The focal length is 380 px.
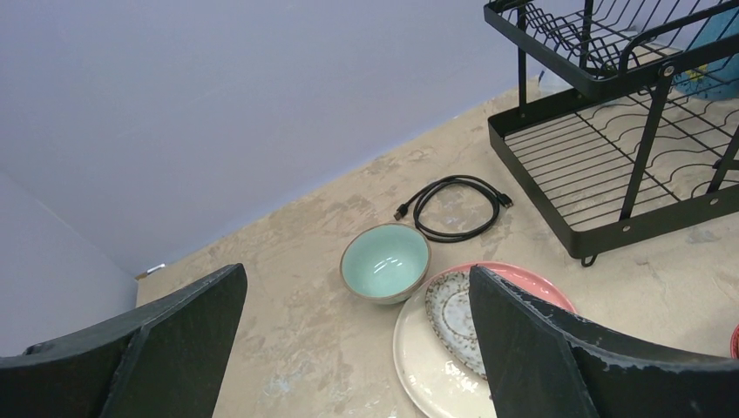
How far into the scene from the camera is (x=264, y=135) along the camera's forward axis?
665 millimetres

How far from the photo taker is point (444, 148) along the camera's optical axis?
27.98 inches

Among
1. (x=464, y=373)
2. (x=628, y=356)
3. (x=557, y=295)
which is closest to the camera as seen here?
(x=628, y=356)

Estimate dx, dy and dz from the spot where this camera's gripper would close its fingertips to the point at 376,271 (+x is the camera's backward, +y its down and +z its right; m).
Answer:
(-0.364, 0.058, 0.010)

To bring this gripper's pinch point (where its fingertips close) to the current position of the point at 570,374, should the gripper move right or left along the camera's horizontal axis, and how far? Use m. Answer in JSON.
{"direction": "right", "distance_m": 0.045}

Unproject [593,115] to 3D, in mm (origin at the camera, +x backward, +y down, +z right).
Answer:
(-623, -159, 365)

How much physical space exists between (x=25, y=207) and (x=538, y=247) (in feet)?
2.426

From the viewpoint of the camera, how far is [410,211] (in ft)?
2.026

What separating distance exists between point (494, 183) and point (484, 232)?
4.09 inches

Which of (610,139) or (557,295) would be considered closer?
(557,295)

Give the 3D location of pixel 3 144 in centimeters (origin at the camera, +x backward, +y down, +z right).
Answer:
(-53.3, -9.5, -53.0)

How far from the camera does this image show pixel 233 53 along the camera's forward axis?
0.580 meters

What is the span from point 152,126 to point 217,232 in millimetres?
228

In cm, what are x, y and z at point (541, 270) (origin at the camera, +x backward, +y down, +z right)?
(-47.5, 7.6, 21.2)

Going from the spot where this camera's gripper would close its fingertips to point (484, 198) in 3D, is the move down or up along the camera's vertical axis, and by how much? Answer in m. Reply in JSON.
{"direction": "up", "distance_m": 0.043}

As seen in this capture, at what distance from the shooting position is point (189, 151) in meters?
0.634

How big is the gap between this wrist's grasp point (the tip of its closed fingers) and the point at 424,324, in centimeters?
33.6

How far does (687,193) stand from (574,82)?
274 millimetres

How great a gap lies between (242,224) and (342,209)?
8.24 inches

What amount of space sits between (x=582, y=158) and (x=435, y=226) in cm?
25.0

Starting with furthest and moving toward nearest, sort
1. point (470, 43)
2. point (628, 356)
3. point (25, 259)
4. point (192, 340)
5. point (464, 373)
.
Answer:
point (470, 43) > point (25, 259) > point (464, 373) > point (192, 340) > point (628, 356)

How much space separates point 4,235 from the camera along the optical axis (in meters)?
0.494

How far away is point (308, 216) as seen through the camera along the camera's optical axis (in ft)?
2.246

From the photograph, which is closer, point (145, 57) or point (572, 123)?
point (145, 57)

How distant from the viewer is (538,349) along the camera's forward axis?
85 millimetres

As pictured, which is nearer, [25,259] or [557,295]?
[557,295]

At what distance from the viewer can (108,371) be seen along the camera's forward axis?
0.235 feet
